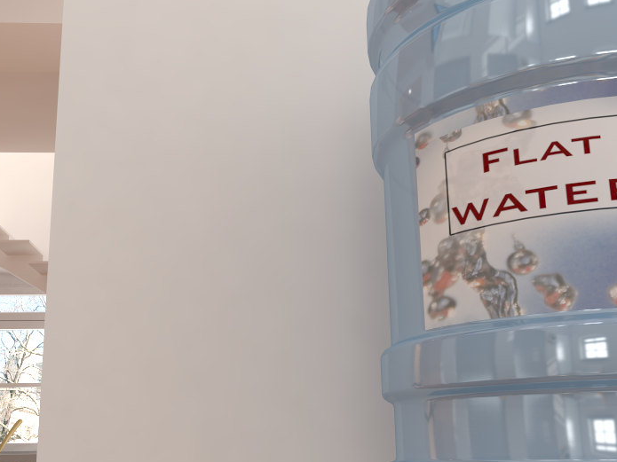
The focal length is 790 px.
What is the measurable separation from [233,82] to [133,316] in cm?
33

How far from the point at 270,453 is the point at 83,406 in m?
0.22

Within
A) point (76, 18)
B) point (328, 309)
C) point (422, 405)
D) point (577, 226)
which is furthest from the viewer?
point (76, 18)

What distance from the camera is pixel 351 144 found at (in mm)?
1008

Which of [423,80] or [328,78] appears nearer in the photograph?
[423,80]

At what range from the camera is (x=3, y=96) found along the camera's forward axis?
534cm

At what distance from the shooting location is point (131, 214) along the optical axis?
0.96 m

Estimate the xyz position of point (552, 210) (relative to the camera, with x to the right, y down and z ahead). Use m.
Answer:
(0.17, -0.01, 0.57)

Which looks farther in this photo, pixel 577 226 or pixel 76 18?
pixel 76 18

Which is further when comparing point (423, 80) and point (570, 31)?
point (423, 80)

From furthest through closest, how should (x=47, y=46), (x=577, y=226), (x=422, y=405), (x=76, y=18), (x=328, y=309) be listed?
(x=47, y=46)
(x=76, y=18)
(x=328, y=309)
(x=422, y=405)
(x=577, y=226)

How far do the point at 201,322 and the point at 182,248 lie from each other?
0.09 metres

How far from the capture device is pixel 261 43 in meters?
1.04

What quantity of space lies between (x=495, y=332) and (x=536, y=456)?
9cm

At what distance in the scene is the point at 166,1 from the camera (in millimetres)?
1041

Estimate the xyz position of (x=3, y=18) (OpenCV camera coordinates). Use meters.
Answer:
(-1.43, -1.00, 3.68)

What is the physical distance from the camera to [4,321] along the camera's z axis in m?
7.49

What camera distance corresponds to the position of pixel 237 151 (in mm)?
993

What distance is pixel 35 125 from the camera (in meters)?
5.83

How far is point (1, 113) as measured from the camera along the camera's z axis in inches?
221

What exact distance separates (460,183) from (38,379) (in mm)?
9252

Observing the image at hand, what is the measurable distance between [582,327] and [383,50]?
1.12 ft

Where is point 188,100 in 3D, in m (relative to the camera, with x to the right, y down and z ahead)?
(-0.15, -0.17, 1.01)
